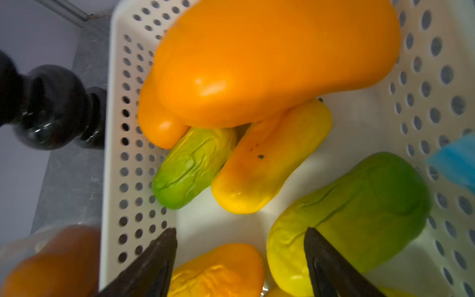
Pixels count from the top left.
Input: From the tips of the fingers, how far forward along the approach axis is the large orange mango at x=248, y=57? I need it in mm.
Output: 28 mm.
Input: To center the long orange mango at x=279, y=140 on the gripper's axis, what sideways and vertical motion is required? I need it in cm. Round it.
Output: Right 3 cm; up 3 cm.
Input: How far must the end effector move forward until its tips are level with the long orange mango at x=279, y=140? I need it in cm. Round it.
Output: 5 cm.
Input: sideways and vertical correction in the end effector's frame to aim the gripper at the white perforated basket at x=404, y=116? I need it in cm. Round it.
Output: Right 12 cm; up 5 cm.
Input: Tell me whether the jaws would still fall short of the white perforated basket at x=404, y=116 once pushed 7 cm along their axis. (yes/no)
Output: No.
